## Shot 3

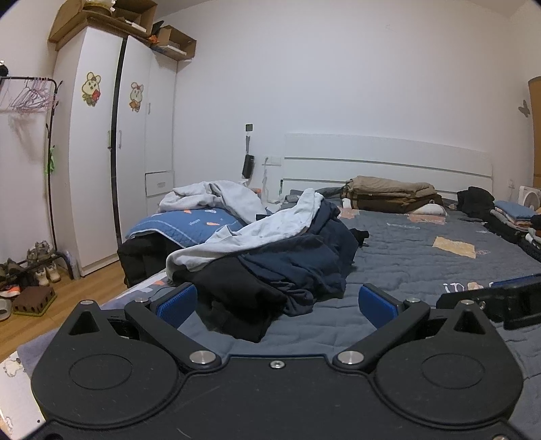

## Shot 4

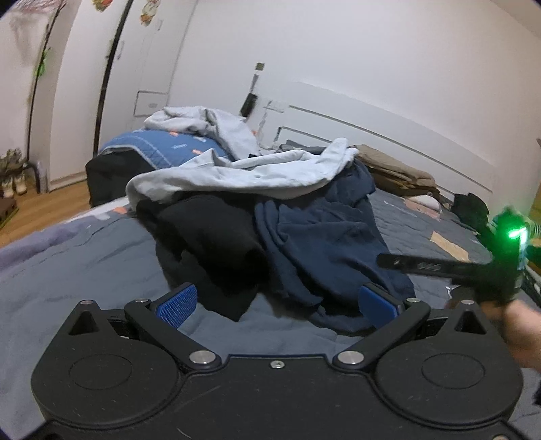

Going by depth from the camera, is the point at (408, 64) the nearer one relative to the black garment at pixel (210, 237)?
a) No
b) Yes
a)

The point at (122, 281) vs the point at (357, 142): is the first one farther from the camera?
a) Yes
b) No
b)

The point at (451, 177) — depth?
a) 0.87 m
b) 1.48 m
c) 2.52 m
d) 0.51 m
b)

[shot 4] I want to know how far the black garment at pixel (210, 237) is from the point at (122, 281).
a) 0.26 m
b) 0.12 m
b)

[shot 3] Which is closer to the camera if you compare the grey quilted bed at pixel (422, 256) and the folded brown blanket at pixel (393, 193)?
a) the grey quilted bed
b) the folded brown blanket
a)

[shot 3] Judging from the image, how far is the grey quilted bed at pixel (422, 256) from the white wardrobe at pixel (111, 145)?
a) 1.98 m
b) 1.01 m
a)

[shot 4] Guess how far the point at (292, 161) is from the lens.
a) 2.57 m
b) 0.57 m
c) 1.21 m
b)

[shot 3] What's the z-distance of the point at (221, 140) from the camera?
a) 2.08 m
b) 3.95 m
a)

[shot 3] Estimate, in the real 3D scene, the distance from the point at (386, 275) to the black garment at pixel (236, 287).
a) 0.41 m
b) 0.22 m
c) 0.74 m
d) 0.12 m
a)

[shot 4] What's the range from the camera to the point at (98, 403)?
0.03 m

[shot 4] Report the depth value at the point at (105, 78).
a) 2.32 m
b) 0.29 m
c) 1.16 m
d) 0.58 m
c)

